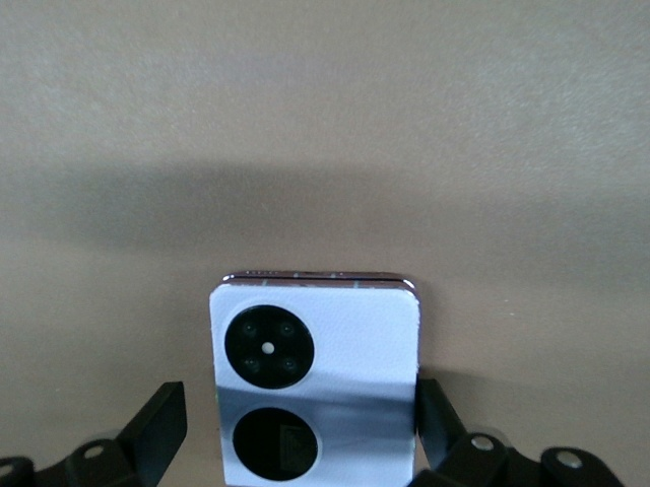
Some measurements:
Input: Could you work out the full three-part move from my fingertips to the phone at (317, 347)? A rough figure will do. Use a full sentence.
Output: To bring the fingertips to the phone at (317, 347), the gripper must move 1 cm to the right, 3 cm up and 3 cm back.
